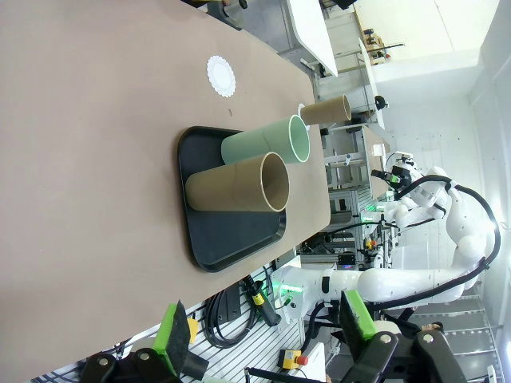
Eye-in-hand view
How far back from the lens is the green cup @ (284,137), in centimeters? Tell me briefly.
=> In this image, the depth of the green cup @ (284,137) is roughly 47.7cm.
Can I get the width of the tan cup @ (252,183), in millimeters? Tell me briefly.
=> Width-wise, the tan cup @ (252,183) comes in at 71mm.
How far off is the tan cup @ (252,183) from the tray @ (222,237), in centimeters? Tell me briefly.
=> Straight-line distance, the tray @ (222,237) to the tan cup @ (252,183): 19.7cm.
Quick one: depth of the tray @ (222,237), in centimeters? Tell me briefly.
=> The estimated depth of the tray @ (222,237) from the camera is 54.8cm.
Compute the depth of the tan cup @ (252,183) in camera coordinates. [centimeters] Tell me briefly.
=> The camera sees the tan cup @ (252,183) at a depth of 38.7cm.
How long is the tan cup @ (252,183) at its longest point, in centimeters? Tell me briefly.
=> The maximum extent of the tan cup @ (252,183) is roughly 16.9cm.
